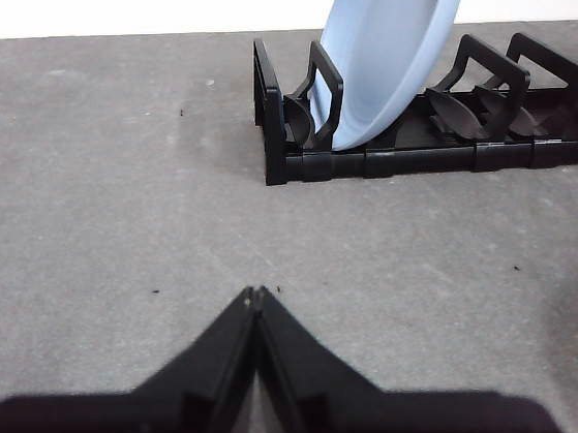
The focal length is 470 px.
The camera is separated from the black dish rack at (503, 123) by 0.372 m.
